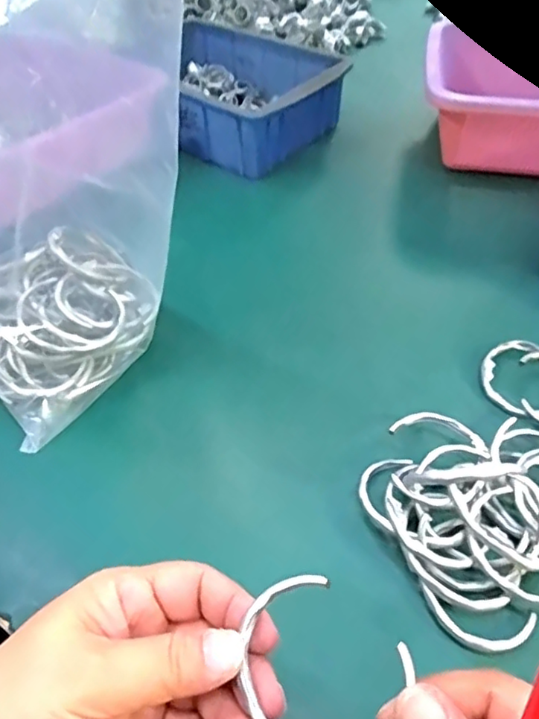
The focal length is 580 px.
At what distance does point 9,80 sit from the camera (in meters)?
0.575

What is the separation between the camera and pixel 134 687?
19.6cm

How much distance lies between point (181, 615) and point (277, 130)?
48.1 cm

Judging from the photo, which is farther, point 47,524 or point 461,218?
point 461,218

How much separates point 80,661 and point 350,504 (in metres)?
0.179

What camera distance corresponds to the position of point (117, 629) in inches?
8.49

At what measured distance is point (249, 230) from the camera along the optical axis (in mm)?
506

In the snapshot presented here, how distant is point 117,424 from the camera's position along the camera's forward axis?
1.231 feet

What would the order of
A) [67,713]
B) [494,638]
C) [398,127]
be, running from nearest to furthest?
[67,713]
[494,638]
[398,127]

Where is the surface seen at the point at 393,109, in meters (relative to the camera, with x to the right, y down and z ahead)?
(0.150, -0.302, 0.700)

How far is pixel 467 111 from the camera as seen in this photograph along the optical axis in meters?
0.535

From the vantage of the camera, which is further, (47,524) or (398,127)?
(398,127)

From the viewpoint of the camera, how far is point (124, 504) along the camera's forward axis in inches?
13.61

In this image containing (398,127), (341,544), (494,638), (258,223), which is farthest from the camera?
(398,127)

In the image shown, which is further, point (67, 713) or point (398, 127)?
point (398, 127)

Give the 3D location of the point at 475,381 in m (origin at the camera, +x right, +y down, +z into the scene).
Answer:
(0.141, 0.015, 0.395)

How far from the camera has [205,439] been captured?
37.1cm

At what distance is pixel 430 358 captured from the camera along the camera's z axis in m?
0.413

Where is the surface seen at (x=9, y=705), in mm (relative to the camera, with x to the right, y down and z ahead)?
(-85, 113, 189)

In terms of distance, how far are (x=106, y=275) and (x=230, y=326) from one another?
95 millimetres

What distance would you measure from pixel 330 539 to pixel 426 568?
0.056m

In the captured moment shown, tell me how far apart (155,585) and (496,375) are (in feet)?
0.892

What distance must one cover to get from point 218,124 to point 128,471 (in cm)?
37.3
